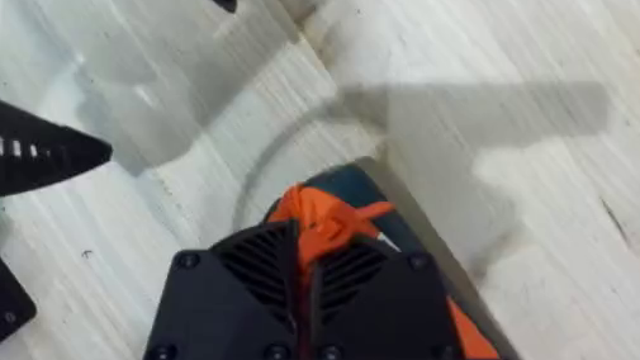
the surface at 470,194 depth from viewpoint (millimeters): 295
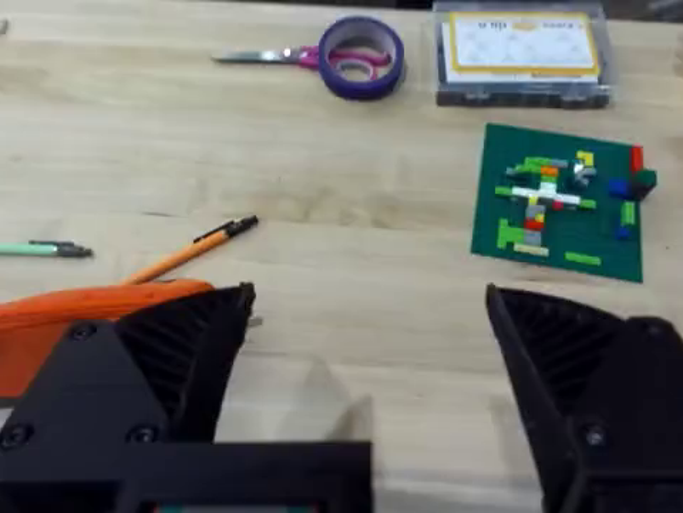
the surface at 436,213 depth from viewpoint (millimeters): 516
